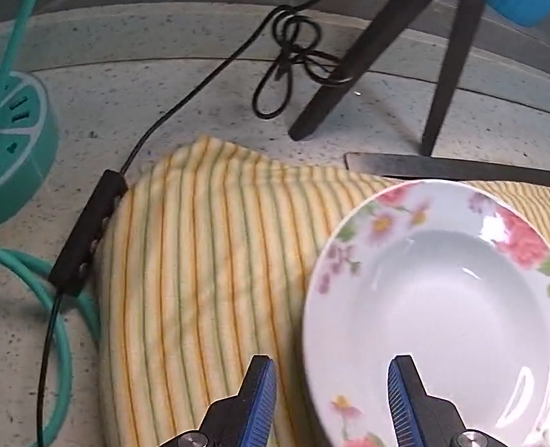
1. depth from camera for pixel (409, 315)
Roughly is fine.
0.20 m
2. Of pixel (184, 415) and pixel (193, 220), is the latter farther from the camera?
Yes
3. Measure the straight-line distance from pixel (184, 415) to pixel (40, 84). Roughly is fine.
0.23 m
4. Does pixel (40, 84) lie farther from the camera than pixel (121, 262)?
Yes
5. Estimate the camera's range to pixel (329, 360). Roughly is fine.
0.15 m
